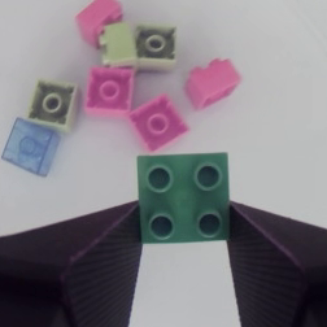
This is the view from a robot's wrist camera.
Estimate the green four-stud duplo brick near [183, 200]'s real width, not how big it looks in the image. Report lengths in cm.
The real-world width of the green four-stud duplo brick near [183, 200] is close to 3.0 cm.
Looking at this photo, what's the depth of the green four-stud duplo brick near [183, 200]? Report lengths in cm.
Seen from the camera, the green four-stud duplo brick near [183, 200] lies at a depth of 9.4 cm.
